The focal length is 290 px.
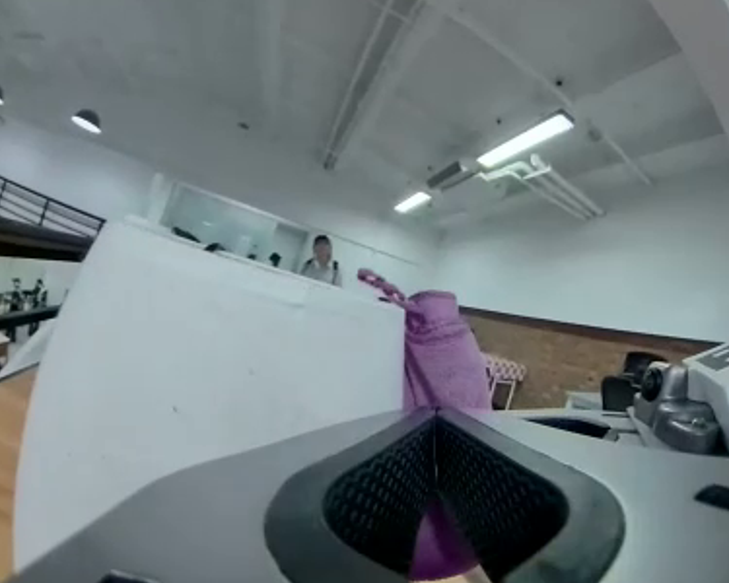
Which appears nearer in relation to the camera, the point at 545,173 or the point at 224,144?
the point at 545,173

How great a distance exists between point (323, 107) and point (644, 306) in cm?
498.2

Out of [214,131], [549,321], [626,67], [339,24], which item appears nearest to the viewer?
[626,67]

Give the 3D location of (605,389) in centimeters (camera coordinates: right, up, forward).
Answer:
(151.5, -69.2, 147.1)

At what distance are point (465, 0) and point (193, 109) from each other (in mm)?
5626

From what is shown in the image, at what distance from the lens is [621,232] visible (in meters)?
2.49

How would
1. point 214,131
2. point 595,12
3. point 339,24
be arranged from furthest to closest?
point 214,131 → point 339,24 → point 595,12

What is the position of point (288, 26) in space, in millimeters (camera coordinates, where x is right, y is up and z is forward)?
(-1025, 2938, 2632)

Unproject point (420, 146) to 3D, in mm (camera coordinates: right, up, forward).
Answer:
(790, 2199, 4071)

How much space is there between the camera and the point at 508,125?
281.7 centimetres

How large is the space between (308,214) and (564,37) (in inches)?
209.80

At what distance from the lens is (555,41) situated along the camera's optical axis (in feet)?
5.11

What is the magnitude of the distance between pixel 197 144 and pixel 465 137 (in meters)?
5.24

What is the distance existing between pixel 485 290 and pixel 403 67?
357.7 centimetres

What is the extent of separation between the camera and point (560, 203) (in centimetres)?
283.7

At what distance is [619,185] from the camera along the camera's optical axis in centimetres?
253.0

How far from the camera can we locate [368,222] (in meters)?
6.18

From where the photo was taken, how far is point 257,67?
11.493 ft

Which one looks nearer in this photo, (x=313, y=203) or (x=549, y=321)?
(x=549, y=321)

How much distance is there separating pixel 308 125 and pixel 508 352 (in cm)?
497.3

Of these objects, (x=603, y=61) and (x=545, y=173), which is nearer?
(x=603, y=61)

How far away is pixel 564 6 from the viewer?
1240 millimetres

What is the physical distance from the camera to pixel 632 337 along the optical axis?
2.25 metres
